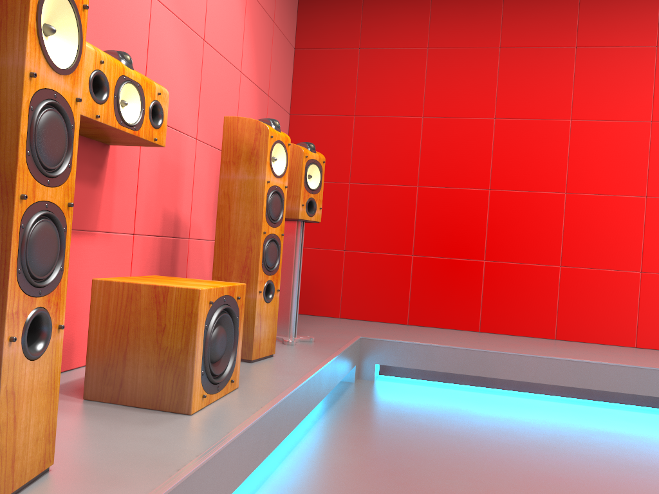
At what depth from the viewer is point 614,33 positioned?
3.84 m

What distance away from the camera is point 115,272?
226 centimetres

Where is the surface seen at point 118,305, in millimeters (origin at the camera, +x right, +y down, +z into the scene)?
(-616, 170, 1668)

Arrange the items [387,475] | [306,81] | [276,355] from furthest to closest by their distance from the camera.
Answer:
1. [306,81]
2. [276,355]
3. [387,475]

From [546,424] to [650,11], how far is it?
2862 mm

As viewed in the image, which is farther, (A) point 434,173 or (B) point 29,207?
(A) point 434,173

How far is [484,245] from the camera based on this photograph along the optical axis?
399 centimetres

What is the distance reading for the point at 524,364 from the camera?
316cm

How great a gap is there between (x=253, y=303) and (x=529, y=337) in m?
2.31

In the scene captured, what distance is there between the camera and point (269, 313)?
2.50m

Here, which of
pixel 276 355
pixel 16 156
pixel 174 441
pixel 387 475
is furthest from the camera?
pixel 276 355

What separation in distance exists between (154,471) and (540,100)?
141 inches

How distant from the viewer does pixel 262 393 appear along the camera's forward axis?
1913 mm

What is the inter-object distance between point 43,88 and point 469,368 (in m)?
2.71

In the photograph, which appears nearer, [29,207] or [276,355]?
[29,207]

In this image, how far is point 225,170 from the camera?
2463mm

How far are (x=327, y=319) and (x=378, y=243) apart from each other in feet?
2.16

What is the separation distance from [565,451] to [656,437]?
2.00 ft

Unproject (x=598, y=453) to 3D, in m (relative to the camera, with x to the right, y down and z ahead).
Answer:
(1.10, 0.84, 2.33)

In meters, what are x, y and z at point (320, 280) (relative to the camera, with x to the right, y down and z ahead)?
(-0.06, 0.25, 4.24)

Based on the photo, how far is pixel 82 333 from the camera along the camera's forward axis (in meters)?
2.08

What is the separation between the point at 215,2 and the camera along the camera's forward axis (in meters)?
2.95
